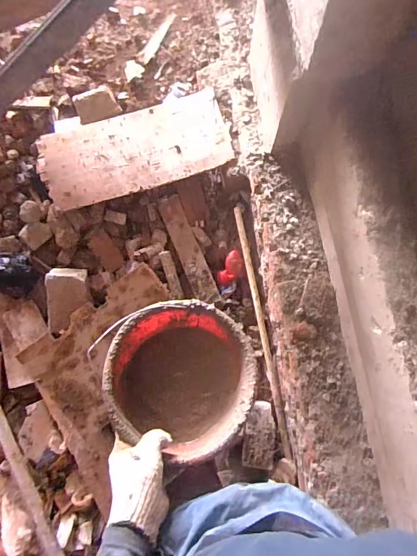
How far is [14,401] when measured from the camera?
1.424 metres

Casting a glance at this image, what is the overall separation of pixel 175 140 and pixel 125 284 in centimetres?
54.5

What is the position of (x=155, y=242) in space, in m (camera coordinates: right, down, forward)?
(-0.193, -0.133, 1.470)

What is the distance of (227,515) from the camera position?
21.49 inches

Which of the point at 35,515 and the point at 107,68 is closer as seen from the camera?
the point at 35,515

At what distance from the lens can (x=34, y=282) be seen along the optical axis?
144.8 centimetres

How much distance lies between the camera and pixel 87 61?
5.120 feet

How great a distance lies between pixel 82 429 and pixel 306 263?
0.878 metres

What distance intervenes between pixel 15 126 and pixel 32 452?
1167 millimetres

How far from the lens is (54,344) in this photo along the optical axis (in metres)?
1.300

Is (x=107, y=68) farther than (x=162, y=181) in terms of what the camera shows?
Yes

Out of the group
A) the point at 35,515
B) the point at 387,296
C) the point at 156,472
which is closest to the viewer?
the point at 156,472

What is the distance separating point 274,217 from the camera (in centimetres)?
124.4

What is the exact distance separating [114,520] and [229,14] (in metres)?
1.655

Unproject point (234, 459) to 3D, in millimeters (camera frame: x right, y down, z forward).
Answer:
(89, 609, 1350)

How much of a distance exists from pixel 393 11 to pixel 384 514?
1163 millimetres

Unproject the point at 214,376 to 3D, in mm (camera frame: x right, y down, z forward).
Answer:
(12, 180, 735)

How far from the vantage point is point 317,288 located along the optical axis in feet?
3.778

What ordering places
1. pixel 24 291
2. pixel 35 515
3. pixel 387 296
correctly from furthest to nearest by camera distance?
pixel 24 291 > pixel 35 515 > pixel 387 296

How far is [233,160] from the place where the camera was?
4.580ft

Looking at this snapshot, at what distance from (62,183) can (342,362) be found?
1.101 meters

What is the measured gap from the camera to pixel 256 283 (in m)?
1.391

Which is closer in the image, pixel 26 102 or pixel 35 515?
pixel 35 515
